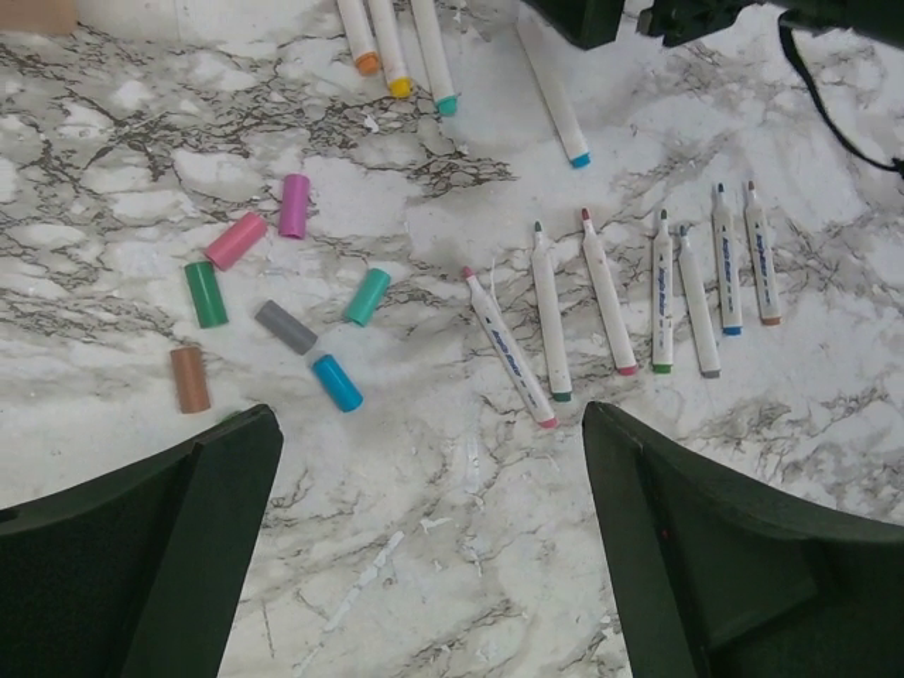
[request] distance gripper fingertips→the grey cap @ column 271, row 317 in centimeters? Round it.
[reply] 15
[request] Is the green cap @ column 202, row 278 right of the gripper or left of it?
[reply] left
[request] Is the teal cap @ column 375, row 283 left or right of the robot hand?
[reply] left
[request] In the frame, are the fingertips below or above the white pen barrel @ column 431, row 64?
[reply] Below.
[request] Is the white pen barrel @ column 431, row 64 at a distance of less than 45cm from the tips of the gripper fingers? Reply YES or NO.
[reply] YES.
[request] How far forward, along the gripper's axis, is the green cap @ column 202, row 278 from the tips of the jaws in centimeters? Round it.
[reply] 11
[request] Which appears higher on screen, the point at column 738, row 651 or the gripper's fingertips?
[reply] The gripper's fingertips.
